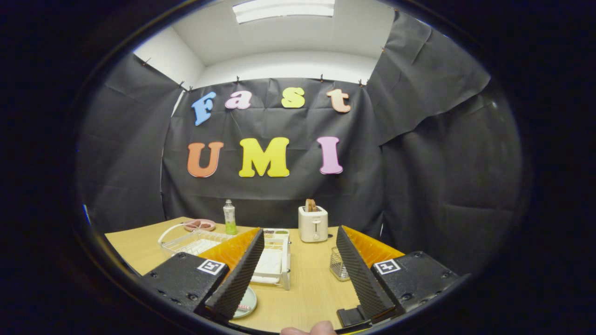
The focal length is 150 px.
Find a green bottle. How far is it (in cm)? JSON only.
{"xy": [229, 217], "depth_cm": 64.8}
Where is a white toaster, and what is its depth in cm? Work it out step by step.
Location: (312, 224)
Edges: (298, 224), (327, 224)
Apparent span = 327 - 298 = 29 px
Actual span ~ 12.3 cm
Depth = focal length * actual span / apparent span = 150 * 12.3 / 29 = 63.6 cm
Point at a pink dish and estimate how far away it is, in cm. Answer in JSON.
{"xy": [199, 224], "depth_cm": 67.9}
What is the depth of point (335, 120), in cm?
106.3
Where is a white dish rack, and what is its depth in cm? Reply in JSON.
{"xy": [274, 260], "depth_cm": 39.7}
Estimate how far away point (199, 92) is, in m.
0.964
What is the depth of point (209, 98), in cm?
97.1
